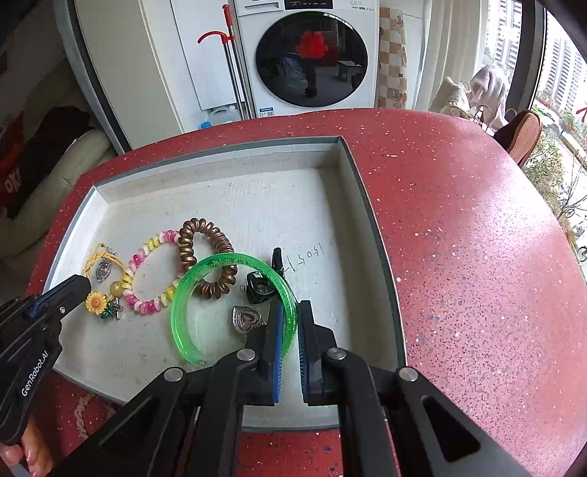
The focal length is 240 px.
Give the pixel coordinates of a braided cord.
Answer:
(84,409)

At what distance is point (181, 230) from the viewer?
155mm

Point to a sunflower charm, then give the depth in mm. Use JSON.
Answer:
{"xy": [96, 301], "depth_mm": 137}

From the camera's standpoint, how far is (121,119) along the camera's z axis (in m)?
0.660

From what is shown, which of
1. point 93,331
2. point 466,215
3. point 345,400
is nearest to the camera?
point 345,400

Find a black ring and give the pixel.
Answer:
(258,287)

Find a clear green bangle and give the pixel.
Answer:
[187, 295]

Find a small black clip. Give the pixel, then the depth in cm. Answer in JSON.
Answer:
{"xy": [277, 258], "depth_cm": 15.4}

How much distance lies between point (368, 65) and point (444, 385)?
1187mm

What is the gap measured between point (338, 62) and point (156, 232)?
1.065 meters

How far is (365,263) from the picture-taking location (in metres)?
0.148

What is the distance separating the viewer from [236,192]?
0.209 metres

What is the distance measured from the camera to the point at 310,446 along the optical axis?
94mm

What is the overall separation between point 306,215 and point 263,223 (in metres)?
0.034

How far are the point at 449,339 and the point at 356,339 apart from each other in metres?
0.068

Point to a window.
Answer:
[561,83]

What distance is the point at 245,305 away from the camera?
0.145 meters

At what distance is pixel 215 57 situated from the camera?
78.2 centimetres

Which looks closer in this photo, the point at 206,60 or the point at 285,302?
the point at 285,302

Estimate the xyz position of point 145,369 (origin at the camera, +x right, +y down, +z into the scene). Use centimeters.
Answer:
(-10.2, 8.9, 12.0)

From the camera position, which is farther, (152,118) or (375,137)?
(152,118)

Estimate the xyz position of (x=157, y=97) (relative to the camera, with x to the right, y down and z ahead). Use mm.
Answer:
(-484, -519, 633)

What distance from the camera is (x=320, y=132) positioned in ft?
0.886
